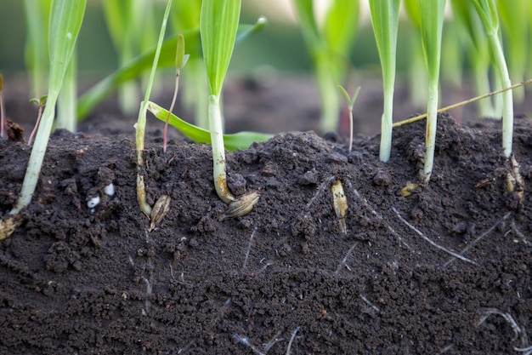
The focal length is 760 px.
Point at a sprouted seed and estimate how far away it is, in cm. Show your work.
Position in the image: (339, 203)
Edge pixels: (336, 180), (344, 233)
Apparent size = √((344 - 336)² + (233 - 180)²) = 54 px
Physical size ≈ 1.2 cm
Depth = focal length · physical size / apparent size = 760 · 1.2 / 54 = 16.9 cm
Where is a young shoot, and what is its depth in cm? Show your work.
Position in the image: (178, 66)
Edge pixels: (163, 151), (182, 35)
Apparent size = √((182 - 163)² + (151 - 35)²) = 118 px
Physical size ≈ 2.6 cm
Depth = focal length · physical size / apparent size = 760 · 2.6 / 118 = 16.7 cm
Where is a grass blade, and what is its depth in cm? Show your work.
Position in the image: (205, 134)
Edge pixels: (148, 110), (268, 139)
Apparent size = √((268 - 148)² + (139 - 110)²) = 123 px
Physical size ≈ 3.0 cm
Depth = focal length · physical size / apparent size = 760 · 3.0 / 123 = 18.5 cm
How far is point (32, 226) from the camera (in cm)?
15.9
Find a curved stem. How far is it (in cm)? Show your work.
Position in the image: (218, 151)
Edge pixels: (212, 94), (225, 203)
Apparent size = √((225 - 212)² + (203 - 94)²) = 110 px
Physical size ≈ 2.4 cm
Depth = focal length · physical size / apparent size = 760 · 2.4 / 110 = 16.6 cm
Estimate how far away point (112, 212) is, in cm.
16.5
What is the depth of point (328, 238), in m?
0.169
